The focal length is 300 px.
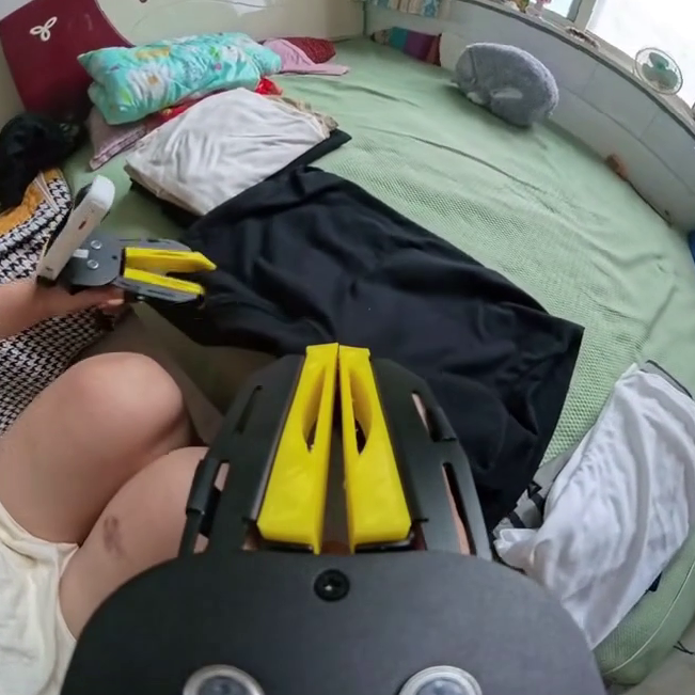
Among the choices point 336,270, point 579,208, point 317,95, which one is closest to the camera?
point 336,270

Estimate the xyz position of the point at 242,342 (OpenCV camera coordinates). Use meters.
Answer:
(-0.125, -0.007, 0.342)

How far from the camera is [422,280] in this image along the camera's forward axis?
15.30 inches

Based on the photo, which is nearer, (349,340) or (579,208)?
(349,340)

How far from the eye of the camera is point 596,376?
0.342 metres

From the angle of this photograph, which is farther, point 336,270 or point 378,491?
point 336,270

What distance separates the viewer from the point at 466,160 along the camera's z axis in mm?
561

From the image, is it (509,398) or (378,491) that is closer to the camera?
(378,491)

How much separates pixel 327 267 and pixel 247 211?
0.151 m

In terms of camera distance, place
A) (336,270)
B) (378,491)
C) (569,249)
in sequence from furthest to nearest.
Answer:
(569,249)
(336,270)
(378,491)

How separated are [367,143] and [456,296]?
1.304ft

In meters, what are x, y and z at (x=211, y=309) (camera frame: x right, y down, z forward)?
(-0.167, -0.048, 0.344)

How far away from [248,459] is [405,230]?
0.432 m

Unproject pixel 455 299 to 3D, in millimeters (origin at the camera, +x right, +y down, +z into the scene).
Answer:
(144, -65, 380)

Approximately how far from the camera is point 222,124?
408 millimetres

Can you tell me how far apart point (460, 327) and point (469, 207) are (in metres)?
0.260

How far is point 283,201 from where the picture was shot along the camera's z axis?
16.41 inches

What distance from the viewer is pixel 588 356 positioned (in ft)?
1.170

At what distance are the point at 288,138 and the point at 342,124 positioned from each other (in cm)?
22.4

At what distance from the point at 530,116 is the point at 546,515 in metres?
1.132

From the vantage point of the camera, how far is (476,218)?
46.7 centimetres

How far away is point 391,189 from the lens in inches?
18.63

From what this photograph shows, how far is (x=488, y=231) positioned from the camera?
17.99 inches
